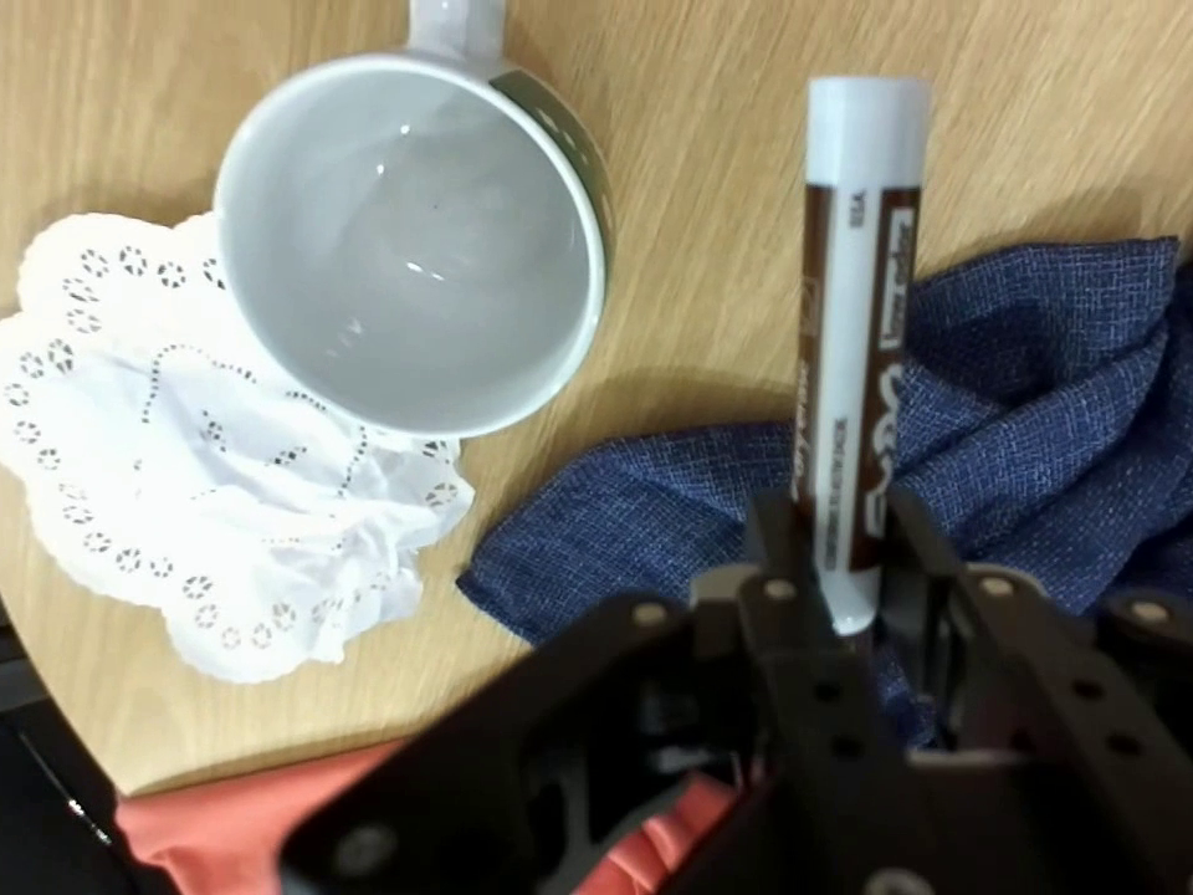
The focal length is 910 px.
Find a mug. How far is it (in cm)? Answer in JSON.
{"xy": [410, 249], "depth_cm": 35.9}
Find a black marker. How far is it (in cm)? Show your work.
Pixel: (851, 336)
Endpoints: (800, 353), (901, 358)
Apparent span = √((901 - 800)² + (358 - 353)²) = 101 px
Actual span ≈ 1.6 cm
Depth = focal length × actual span / apparent span = 910 × 1.6 / 101 = 14.4 cm
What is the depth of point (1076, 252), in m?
0.341
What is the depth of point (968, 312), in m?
0.365
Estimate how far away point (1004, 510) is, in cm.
37.2
